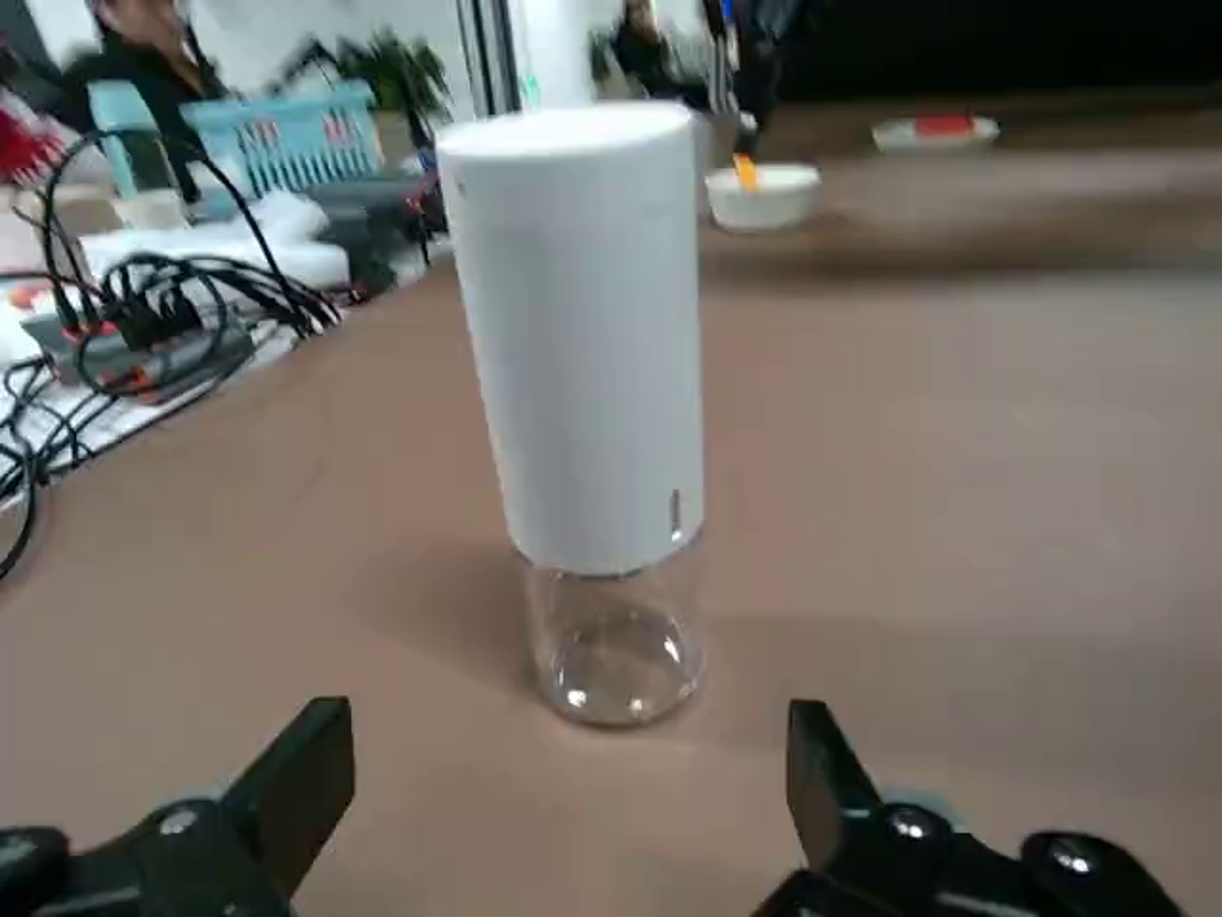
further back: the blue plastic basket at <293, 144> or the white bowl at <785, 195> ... the blue plastic basket
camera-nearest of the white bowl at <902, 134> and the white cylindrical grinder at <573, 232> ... the white cylindrical grinder
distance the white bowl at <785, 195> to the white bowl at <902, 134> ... 54.0 centimetres
